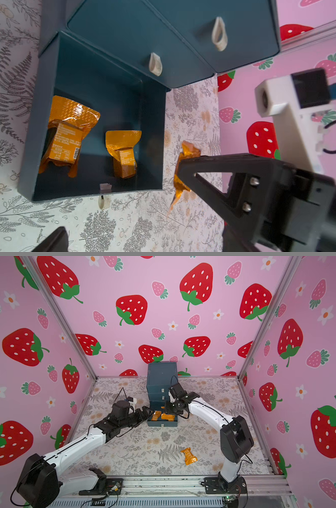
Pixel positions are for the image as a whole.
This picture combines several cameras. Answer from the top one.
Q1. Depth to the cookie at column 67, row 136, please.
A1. Approximately 20.3 cm.

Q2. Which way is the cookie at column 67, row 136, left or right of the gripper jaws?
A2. Left.

